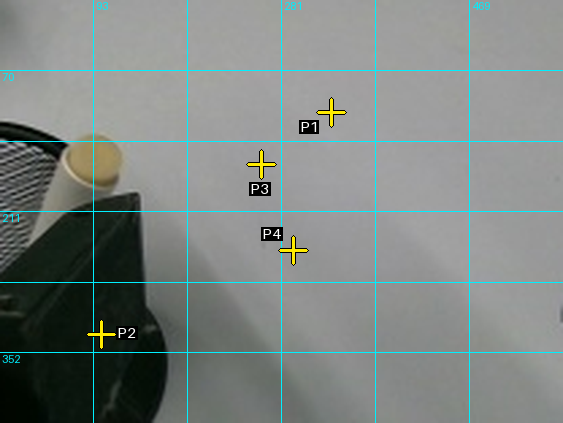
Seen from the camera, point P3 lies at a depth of 0.289 metres.
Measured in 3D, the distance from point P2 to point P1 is 0.241 metres.
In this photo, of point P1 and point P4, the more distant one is point P1.
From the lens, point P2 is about 0.081 metres away.
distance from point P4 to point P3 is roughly 0.051 metres
